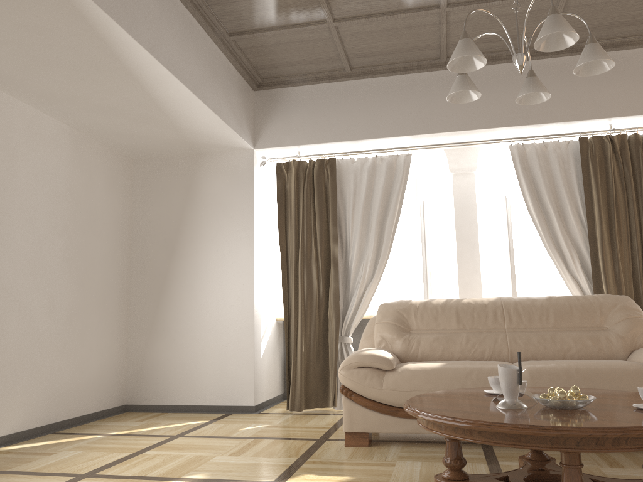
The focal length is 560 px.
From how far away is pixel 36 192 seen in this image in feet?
13.0

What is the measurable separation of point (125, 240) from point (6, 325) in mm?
1556

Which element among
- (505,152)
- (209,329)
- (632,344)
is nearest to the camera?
(632,344)

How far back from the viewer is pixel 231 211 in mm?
4979

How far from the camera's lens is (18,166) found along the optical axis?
3810mm

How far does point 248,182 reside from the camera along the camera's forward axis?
4.99m

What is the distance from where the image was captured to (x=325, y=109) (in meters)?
4.93

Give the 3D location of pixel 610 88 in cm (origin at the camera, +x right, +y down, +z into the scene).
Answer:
(230, -121, 444)

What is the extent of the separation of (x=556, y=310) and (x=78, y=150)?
12.5 feet

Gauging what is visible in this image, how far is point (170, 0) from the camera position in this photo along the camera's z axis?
3.53 m

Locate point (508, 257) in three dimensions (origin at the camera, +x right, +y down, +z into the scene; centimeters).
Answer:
(161, 14, 477)

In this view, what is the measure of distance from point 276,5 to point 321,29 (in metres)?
0.45

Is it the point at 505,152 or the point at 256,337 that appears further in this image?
the point at 505,152

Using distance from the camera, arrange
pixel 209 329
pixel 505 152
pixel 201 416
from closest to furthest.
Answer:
pixel 201 416, pixel 209 329, pixel 505 152

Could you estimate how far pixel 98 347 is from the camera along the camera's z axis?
460 centimetres

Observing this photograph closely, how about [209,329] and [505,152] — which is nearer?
[209,329]

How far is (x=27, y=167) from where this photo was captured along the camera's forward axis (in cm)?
390

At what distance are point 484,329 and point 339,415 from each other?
1.43 meters

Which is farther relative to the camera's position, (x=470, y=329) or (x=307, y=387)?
(x=307, y=387)

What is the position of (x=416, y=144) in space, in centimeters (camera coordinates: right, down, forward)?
(84, -86, 497)

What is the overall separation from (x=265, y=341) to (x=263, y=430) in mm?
1248

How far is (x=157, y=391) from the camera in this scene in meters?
4.88

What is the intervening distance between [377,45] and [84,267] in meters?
2.93
